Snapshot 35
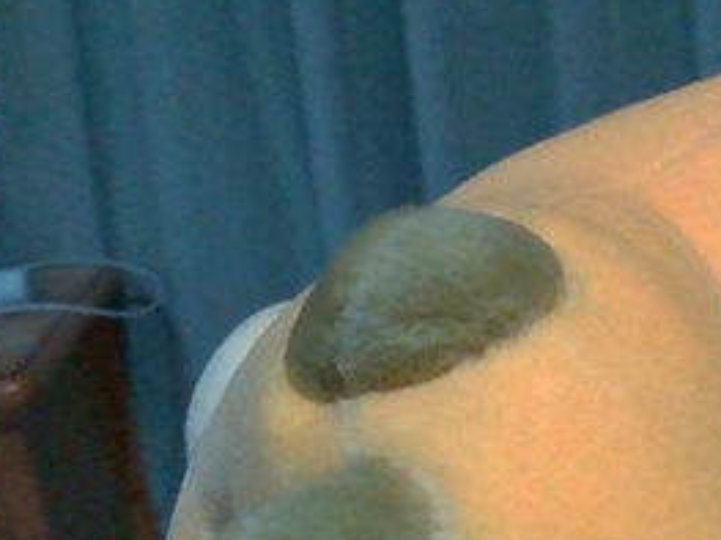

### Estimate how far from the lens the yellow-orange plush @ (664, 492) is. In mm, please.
~68mm

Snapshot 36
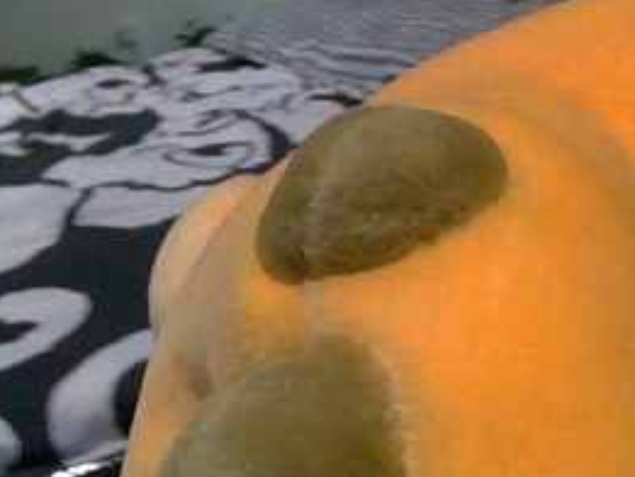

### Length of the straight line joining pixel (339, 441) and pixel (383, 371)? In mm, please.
~8mm

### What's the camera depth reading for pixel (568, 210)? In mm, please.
~74mm

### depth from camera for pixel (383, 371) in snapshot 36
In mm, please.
~66mm

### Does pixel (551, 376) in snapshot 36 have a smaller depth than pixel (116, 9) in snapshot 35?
yes

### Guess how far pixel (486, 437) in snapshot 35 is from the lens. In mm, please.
~68mm

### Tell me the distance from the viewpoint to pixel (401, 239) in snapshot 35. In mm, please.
~75mm

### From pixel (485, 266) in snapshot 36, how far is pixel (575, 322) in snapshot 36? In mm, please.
~8mm

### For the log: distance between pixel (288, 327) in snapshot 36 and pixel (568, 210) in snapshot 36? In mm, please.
~23mm

